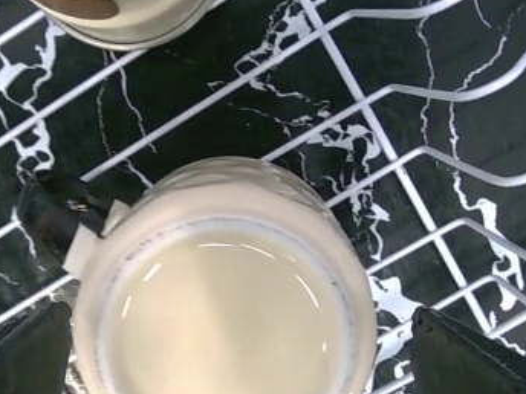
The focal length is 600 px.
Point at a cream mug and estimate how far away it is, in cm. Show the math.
Pixel: (225, 316)
Endpoints: (75, 352), (350, 246)
Span in the image = √((350 - 75)² + (352 - 246)²) = 295 px
Actual span ≈ 7.7 cm
Depth = focal length · actual span / span in the image = 600 · 7.7 / 295 = 15.7 cm
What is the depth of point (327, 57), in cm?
25.0
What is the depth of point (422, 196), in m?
0.260
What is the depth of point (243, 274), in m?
0.151
